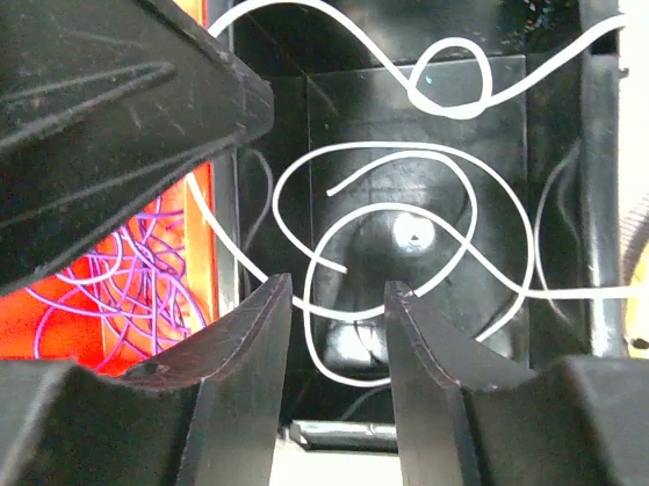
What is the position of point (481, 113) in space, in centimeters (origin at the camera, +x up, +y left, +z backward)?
(5.7, -6.9, -19.5)

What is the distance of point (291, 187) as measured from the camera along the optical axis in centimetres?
19.6

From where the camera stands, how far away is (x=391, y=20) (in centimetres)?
16.3

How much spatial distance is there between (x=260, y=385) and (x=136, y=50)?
72 millimetres

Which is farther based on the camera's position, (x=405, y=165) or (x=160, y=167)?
(x=405, y=165)

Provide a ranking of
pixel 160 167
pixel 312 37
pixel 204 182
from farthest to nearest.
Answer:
1. pixel 312 37
2. pixel 204 182
3. pixel 160 167

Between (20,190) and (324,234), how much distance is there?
0.493 ft

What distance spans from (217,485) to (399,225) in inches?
5.95

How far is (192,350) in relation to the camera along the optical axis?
0.287 ft

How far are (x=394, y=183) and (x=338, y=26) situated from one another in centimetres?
7.2

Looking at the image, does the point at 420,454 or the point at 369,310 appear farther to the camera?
the point at 369,310

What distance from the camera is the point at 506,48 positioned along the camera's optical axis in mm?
184

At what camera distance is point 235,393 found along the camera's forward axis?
0.255 ft

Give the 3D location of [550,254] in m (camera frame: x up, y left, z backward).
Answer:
(-0.004, -0.080, -0.157)

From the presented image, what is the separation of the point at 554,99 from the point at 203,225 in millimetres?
123

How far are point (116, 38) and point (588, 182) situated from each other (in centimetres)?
11.8

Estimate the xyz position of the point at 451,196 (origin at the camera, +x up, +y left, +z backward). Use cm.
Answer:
(2.1, -5.7, -20.1)

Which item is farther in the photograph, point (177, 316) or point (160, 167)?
point (177, 316)

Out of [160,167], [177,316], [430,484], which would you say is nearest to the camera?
[430,484]

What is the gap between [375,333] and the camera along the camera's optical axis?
0.698 ft

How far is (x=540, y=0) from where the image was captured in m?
0.14

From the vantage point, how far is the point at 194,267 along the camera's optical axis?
0.15m

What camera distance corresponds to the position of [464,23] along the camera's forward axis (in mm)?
165
